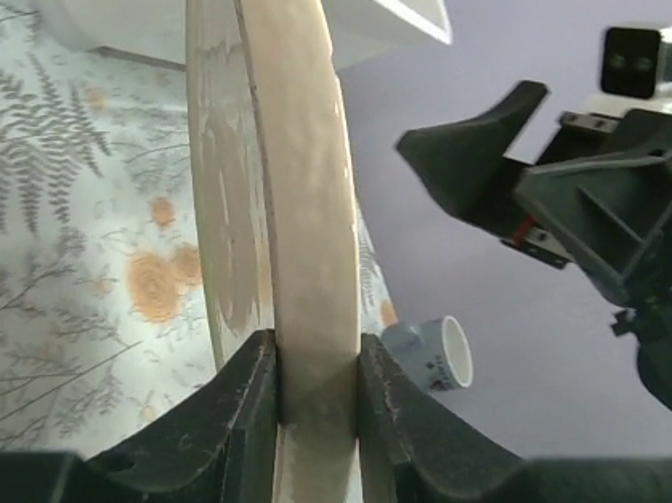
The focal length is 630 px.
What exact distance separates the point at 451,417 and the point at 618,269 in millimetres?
256

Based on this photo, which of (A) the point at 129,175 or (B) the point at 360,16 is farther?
(B) the point at 360,16

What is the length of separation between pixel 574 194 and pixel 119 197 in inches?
10.10

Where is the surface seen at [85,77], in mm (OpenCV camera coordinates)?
(-153, -106, 383)

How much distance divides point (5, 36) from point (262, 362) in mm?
307

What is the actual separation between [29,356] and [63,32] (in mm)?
193

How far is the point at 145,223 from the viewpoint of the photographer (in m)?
0.393

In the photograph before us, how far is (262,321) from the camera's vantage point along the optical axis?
0.185 metres

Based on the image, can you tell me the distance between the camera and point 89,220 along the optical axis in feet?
1.154

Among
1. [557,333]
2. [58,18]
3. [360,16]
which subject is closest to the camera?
[58,18]

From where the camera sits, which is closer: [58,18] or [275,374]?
[275,374]

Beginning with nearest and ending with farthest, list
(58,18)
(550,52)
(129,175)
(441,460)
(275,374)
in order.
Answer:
(441,460) < (275,374) < (58,18) < (129,175) < (550,52)

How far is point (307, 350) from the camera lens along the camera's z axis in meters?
0.123

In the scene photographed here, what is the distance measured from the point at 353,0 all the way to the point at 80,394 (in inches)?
10.64

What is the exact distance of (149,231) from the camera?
395 mm

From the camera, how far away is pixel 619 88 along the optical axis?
0.392 m

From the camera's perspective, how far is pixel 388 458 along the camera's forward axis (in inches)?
2.96

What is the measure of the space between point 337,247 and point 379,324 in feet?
1.858

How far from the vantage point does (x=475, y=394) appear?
76.2cm

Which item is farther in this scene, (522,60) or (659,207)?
(522,60)

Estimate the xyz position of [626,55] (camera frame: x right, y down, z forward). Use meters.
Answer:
(0.174, -0.118, 0.382)

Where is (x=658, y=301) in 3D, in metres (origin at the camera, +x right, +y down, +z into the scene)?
(0.203, 0.032, 0.397)

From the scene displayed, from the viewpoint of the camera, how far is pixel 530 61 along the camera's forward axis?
2.192 feet
